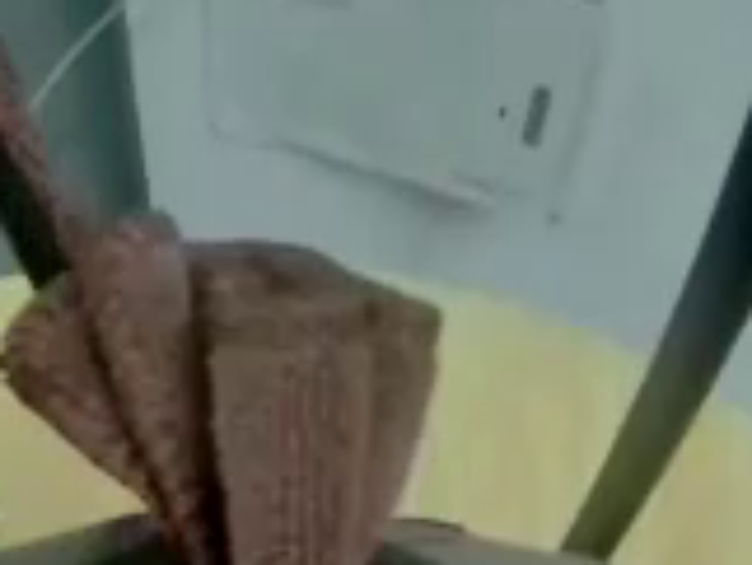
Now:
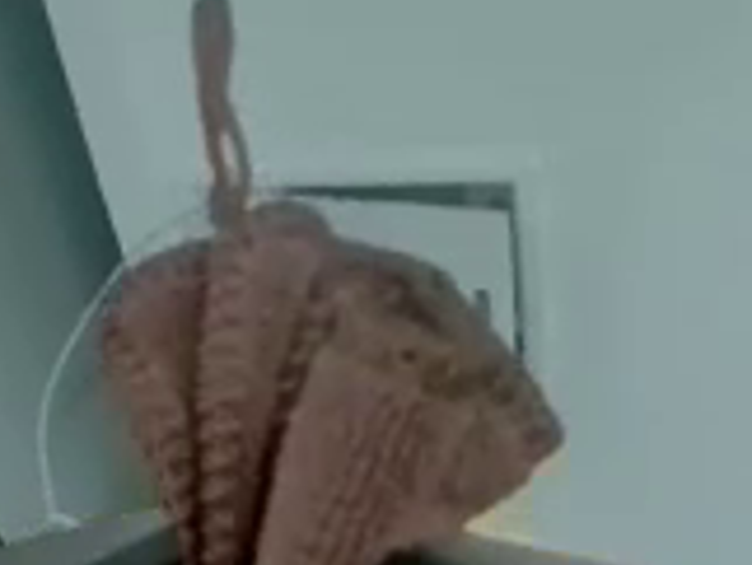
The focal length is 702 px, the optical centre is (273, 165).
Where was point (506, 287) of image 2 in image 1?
[576, 87]
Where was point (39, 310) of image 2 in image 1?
[20, 57]
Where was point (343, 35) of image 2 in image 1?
out of view
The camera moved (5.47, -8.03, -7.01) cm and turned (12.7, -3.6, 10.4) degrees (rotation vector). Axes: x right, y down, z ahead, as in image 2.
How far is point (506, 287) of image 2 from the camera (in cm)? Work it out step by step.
Same point in image 1: (576, 87)
Lens distortion: too large to triangulate
Depth ≈ 53.1 cm
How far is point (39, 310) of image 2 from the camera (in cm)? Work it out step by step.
Same point in image 1: (20, 57)
Lens distortion: too large to triangulate
Depth ≈ 80.8 cm
